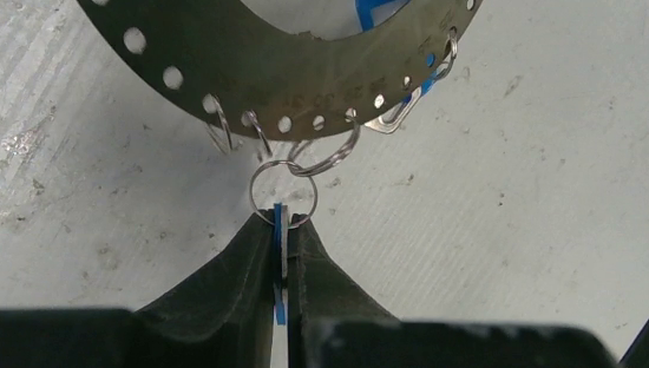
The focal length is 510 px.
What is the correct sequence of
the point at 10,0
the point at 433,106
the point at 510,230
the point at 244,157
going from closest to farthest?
the point at 10,0 → the point at 244,157 → the point at 433,106 → the point at 510,230

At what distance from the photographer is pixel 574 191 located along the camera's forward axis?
0.766 ft

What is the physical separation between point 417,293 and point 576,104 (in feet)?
0.345

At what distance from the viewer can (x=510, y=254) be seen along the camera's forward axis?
231mm

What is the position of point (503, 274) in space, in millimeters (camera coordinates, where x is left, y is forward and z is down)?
(-80, 233, 40)

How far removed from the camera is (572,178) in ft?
0.759

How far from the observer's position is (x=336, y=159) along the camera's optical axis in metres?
0.185

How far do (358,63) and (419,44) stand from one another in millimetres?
22

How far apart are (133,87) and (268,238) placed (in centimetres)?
7.4

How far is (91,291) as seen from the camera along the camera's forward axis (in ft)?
0.563

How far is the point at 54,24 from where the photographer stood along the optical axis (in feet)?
0.476

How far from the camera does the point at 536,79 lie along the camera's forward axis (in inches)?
8.23

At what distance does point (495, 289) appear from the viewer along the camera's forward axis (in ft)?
0.768

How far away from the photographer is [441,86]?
0.641 feet

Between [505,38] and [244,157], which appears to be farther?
[505,38]

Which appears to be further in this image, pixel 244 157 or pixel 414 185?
pixel 414 185

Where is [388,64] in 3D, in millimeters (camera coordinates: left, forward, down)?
(-19, 155, -36)

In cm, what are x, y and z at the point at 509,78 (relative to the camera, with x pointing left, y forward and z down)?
(-7.3, 20.5, -4.2)

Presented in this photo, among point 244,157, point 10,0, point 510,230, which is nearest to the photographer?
point 10,0

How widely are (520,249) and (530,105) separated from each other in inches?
2.55

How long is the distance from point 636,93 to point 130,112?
0.700 ft

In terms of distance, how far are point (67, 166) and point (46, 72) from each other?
0.030m
